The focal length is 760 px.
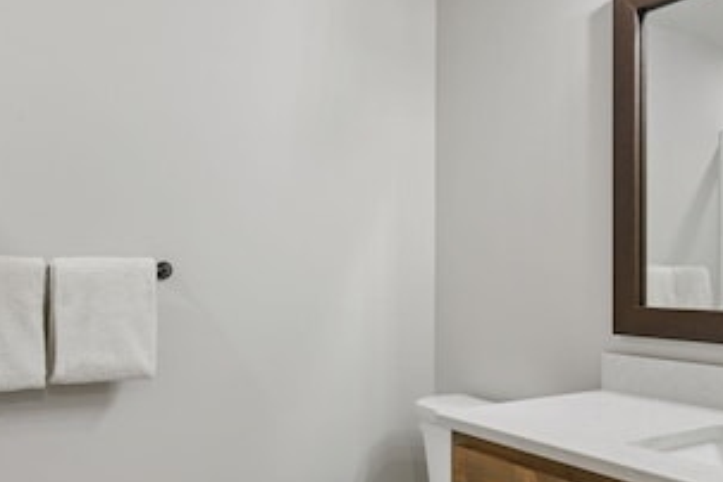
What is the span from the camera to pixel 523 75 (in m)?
2.34

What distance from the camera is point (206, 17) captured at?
236 centimetres

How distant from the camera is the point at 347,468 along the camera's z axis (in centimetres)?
254

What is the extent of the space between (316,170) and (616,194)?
3.25 ft

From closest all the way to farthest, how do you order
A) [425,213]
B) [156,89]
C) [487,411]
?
[487,411] → [156,89] → [425,213]

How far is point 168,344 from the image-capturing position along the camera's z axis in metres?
2.27

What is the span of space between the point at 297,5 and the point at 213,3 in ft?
0.90

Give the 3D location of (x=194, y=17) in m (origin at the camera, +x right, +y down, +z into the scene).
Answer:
(-0.48, -0.65, 2.34)

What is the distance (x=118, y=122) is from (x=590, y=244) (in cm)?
136

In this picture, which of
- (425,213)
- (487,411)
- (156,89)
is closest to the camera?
(487,411)

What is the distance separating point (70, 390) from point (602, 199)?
60.4 inches

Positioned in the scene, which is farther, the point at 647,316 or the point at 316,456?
the point at 316,456

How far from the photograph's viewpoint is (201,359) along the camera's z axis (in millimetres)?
2320

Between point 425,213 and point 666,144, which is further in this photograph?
point 425,213

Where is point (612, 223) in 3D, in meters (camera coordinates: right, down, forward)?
(0.68, -0.05, 2.01)

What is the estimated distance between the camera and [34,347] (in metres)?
2.01

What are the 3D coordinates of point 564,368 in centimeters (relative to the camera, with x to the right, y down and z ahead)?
(60, 37, 217)

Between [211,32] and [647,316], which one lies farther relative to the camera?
[211,32]

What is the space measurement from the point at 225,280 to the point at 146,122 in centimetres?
50

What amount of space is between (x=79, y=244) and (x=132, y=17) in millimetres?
652

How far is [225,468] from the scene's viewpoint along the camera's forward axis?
2342 mm

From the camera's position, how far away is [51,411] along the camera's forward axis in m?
2.12

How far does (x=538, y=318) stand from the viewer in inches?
89.3
